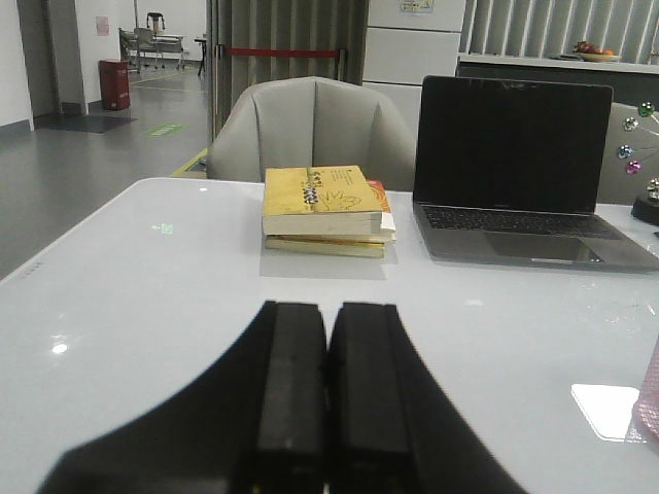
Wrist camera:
Q: I want the one farther from the camera, point column 174, row 247 or point column 278, row 410.
A: I think point column 174, row 247.
Q: Point column 558, row 390: less than 1 meter from camera?
A: Yes
Q: For this photo, is point column 541, row 116 or point column 263, row 429 closer to the camera?
A: Point column 263, row 429.
Q: Report the depth value at point column 179, row 262.
A: 0.603 meters.
Q: Depth estimate for point column 300, row 393, please.
A: About 0.080 meters from the camera.
Q: What's the length of the vector from point column 174, row 247 to point column 558, row 390?
A: It comes to 0.459 meters.
Q: dist point column 179, row 262 to point column 278, row 410?
A: The distance is about 0.554 meters.
